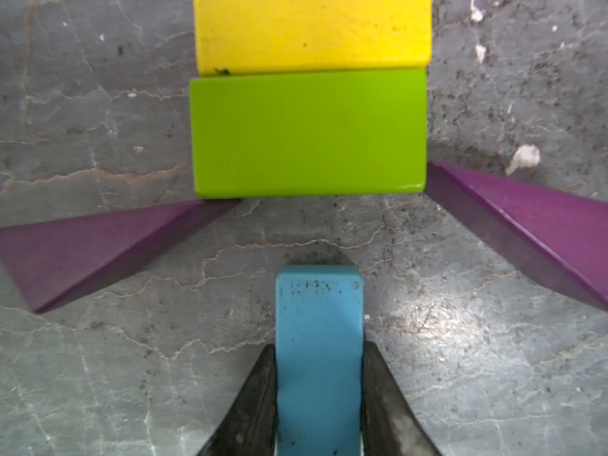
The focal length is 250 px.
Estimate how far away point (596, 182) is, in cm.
9.1
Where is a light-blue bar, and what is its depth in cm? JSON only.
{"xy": [318, 308], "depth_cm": 8.1}
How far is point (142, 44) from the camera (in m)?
0.093
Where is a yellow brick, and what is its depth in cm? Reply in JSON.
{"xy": [311, 35], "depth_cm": 6.3}
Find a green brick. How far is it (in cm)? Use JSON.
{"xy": [309, 132], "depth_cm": 6.4}
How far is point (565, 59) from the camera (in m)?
0.089
